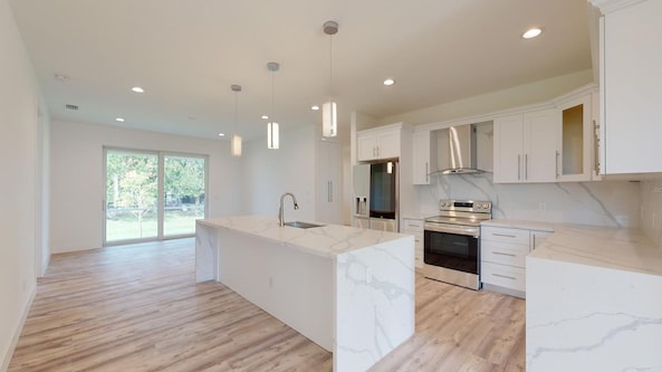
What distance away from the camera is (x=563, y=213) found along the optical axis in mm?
3301

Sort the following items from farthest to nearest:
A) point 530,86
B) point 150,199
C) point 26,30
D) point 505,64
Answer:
1. point 150,199
2. point 530,86
3. point 505,64
4. point 26,30

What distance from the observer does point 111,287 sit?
3554mm

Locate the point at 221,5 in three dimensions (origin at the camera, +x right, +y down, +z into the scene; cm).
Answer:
(-81, -134, 202)

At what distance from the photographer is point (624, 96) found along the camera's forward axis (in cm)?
138

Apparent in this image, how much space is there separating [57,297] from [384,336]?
3.85 metres

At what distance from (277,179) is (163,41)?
4386 millimetres

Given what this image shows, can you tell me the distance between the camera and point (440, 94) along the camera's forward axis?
12.8ft

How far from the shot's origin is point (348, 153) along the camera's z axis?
8.29 meters

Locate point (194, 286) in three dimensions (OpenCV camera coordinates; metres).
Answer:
(-1.81, 1.34, 3.58)

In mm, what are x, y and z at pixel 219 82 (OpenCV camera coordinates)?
(-1428, -1325, 3474)

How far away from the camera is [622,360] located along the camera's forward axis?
1427 mm

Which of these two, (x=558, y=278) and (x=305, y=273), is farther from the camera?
(x=305, y=273)

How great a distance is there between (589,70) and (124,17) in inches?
186

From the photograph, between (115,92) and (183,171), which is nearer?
(115,92)

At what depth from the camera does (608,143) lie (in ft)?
4.67

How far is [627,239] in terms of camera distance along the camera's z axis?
7.45ft

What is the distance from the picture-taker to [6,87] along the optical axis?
2.06m

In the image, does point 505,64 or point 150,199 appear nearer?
point 505,64

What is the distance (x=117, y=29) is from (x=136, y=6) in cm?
48

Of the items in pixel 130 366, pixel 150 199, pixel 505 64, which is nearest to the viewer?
pixel 130 366

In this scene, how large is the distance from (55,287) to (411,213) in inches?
198

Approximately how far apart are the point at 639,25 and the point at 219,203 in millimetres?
7997
